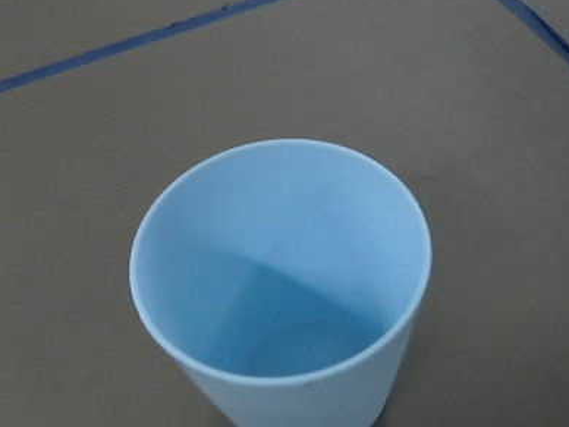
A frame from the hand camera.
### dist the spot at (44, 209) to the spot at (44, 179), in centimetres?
Around 1.7 centimetres.

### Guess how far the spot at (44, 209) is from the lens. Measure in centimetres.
Around 30.4 centimetres.

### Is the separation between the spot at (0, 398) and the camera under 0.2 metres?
No.

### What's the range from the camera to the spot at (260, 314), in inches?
Around 9.2 inches.

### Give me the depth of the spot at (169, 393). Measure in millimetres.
Around 242 millimetres.

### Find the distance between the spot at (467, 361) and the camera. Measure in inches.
Around 9.3 inches.

